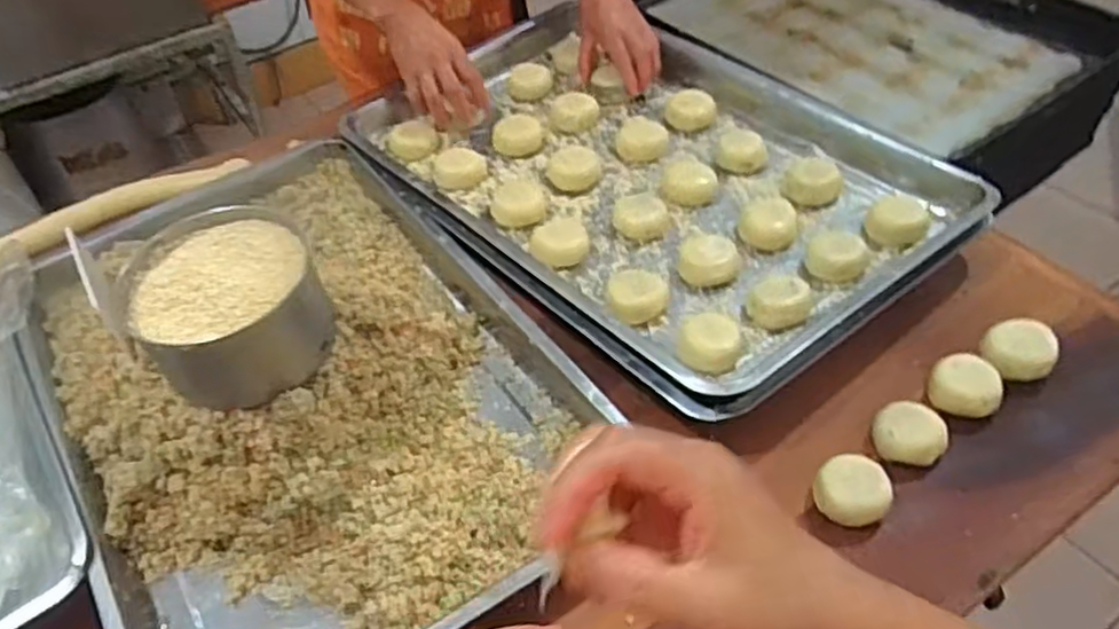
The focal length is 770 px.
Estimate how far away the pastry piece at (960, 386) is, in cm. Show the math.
Edge pixels: (925, 387), (1004, 387)
Actual size: about 6.4 cm
Size in the image = 1004 - 925 = 79 px
Distance = focal length * actual size / size in the image = 770 * 6.4 / 79 = 62.4 cm
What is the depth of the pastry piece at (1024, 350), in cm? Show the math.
Edge pixels: (979, 350), (1059, 350)
Actual size: about 6.7 cm
Size in the image = 1059 - 979 = 80 px
Distance = focal length * actual size / size in the image = 770 * 6.7 / 80 = 64.5 cm
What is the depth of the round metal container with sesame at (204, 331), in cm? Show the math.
Edge pixels: (114, 307), (333, 307)
Actual size: about 16.5 cm
Size in the image = 333 - 114 = 219 px
Distance = focal length * actual size / size in the image = 770 * 16.5 / 219 = 58.0 cm
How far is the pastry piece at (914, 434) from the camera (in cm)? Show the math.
Edge pixels: (870, 435), (949, 435)
Actual size: about 6.2 cm
Size in the image = 949 - 870 = 79 px
Distance = focal length * actual size / size in the image = 770 * 6.2 / 79 = 60.4 cm
